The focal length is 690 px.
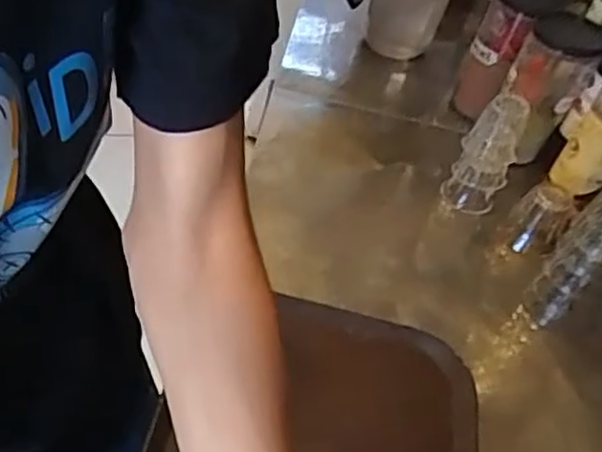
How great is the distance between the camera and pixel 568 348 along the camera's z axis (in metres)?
0.817

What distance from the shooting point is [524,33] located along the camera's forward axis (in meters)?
1.000

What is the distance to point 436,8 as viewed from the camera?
1154 mm

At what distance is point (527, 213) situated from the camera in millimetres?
916

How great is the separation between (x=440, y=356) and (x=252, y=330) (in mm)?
466

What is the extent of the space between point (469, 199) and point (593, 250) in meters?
0.237

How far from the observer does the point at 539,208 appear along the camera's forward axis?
2.935 ft

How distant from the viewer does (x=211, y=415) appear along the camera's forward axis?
1.061ft

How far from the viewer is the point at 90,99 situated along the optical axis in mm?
302

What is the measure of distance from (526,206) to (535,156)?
13.6 centimetres

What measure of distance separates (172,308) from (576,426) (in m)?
0.554

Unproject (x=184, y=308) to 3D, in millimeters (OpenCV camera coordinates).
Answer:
(-59, 42, 337)

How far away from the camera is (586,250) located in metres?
0.766

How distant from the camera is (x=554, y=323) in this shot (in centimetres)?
83.8

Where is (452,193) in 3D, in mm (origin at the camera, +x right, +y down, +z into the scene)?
(190, -37, 956)

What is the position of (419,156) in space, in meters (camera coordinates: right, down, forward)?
(0.178, -0.104, 1.153)

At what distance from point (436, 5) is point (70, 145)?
0.936m

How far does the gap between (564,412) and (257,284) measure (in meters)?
0.529
